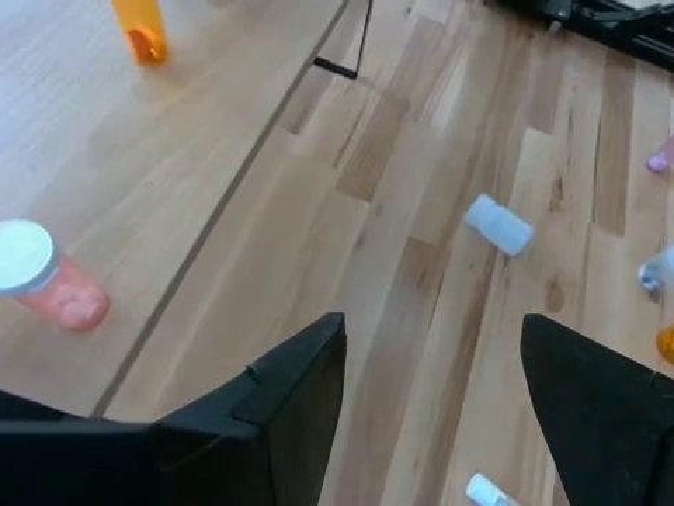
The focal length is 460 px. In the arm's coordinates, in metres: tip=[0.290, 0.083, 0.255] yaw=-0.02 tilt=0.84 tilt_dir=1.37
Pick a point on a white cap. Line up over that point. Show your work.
White cap: pixel (27, 274)
Spot straight below the gripper: (345, 441)
Error right in the picture ≈ -0.129 m
Error up in the picture ≈ 0.032 m
Picture right, in the arm's axes = (cos(yaw), sin(yaw)) = (cos(-0.02), sin(-0.02)) = (1.000, -0.020)
Picture up, in the arm's axes = (-sin(yaw), cos(yaw)) = (0.020, 1.000)
Move = error right × picture right + error up × picture up = -0.129 × (1.000, -0.020) + 0.032 × (0.020, 1.000) = (-0.128, 0.035) m
New position = tip + move = (0.290, 0.083) + (-0.128, 0.035) = (0.162, 0.118) m
Distance to move = √((-0.128)² + 0.035²) = 0.133 m
Already lined up (within 0.02 m)? 0.133 ≥ 0.02, so no
